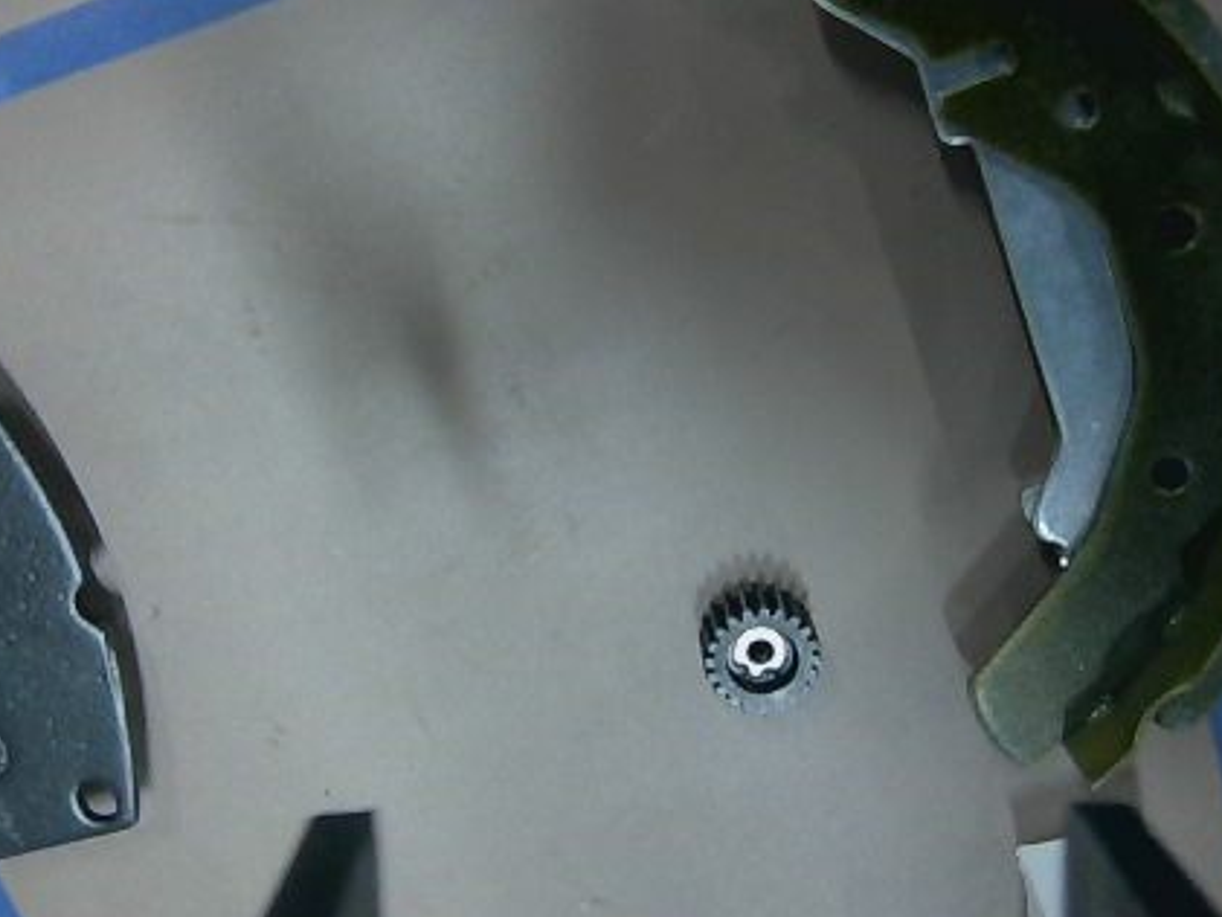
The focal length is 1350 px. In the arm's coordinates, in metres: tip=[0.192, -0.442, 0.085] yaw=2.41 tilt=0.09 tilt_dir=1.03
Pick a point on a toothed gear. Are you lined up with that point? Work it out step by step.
Toothed gear: pixel (761, 657)
Spot straight below the gripper: (673, 585)
Gap right in the image ≈ 0.016 m
Gap up in the image ≈ -0.014 m
Image right, in the arm's axes = (cos(yaw), sin(yaw)) = (cos(2.41), sin(2.41)) = (-0.744, 0.668)
Image up, in the arm's axes = (-sin(yaw), cos(yaw)) = (-0.668, -0.744)
Move = gap right · image right + gap up · image up = 0.016 · (-0.744, 0.668) + (-0.014) · (-0.668, -0.744) = (-0.003, 0.021) m
New position = tip + move = (0.192, -0.442) + (-0.003, 0.021) = (0.189, -0.421) m
Distance to move = √((-0.003)² + 0.021²) = 0.021 m
Lined up (within 0.02 m)? 0.021 ≥ 0.02, so no
